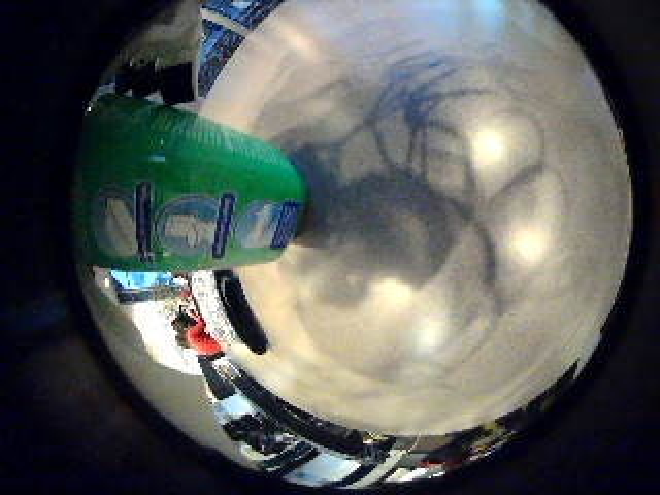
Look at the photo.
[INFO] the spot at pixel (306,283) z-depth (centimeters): 10
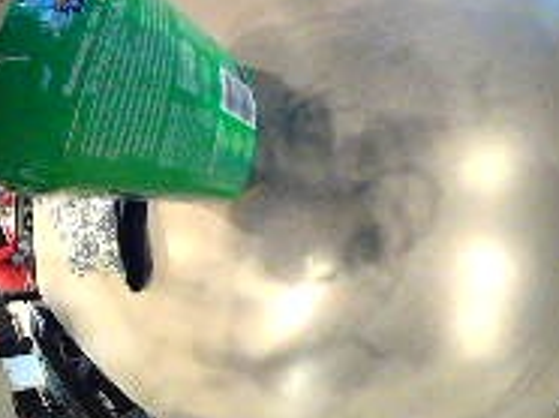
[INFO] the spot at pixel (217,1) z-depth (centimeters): 18
